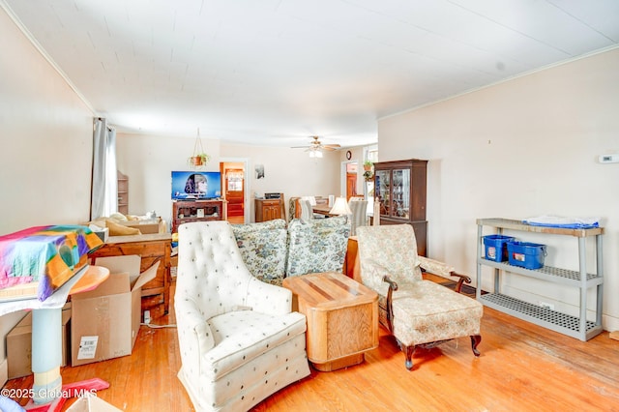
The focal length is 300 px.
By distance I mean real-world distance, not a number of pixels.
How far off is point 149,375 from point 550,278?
342 centimetres

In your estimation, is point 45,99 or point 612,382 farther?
point 45,99

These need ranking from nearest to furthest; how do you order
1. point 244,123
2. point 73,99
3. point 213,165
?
point 73,99 → point 244,123 → point 213,165

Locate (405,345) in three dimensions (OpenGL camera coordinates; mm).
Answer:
(690, -1002, -2176)

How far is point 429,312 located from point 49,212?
346 cm

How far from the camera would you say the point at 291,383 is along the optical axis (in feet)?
6.58

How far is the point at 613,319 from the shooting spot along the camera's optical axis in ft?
8.85

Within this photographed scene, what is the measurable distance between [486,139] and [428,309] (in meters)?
2.50

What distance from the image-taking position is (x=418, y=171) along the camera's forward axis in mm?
4414

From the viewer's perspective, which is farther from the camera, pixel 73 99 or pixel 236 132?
pixel 236 132

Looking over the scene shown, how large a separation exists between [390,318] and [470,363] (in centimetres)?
66

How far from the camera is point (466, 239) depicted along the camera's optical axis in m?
3.97

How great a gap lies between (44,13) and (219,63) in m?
1.28

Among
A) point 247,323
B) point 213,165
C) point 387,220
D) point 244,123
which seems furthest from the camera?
point 213,165

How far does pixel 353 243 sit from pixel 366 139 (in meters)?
4.93

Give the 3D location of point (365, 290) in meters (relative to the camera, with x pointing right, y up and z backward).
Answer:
(0.42, -0.64, -2.31)

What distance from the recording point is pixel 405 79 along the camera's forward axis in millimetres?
3408

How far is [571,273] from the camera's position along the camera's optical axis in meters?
2.83

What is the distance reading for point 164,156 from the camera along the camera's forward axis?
23.3 feet

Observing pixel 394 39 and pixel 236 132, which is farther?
pixel 236 132

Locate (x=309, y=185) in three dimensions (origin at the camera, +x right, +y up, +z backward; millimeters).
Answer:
(-15, 639, -9320)

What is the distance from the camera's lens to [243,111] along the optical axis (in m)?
4.78

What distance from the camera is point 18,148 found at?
2.22 meters
